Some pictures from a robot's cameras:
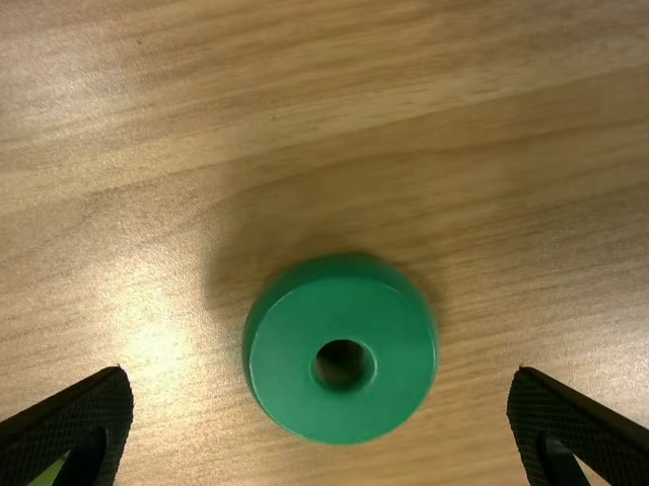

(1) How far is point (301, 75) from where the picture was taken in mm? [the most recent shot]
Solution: 112
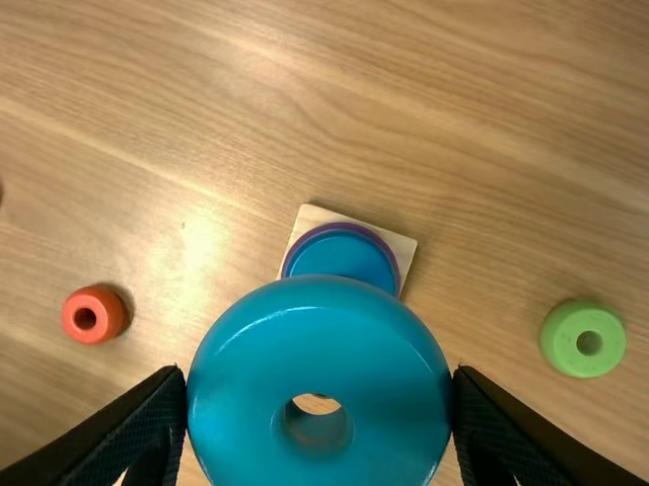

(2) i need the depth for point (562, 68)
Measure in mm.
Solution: 268
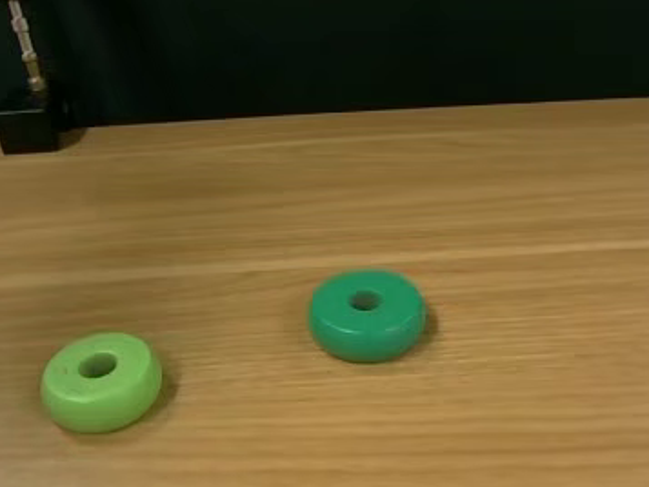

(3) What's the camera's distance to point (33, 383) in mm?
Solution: 338
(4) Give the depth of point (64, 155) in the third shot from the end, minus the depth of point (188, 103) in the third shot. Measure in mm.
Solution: -615
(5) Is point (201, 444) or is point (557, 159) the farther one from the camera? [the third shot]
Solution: point (557, 159)
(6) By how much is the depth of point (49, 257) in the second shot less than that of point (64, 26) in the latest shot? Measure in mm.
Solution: 394
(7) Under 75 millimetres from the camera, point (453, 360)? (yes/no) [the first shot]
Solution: No
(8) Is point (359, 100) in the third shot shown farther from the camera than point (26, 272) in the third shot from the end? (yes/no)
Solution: Yes
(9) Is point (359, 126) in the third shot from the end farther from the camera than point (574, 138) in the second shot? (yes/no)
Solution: No
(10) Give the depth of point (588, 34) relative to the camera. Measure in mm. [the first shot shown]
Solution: 111
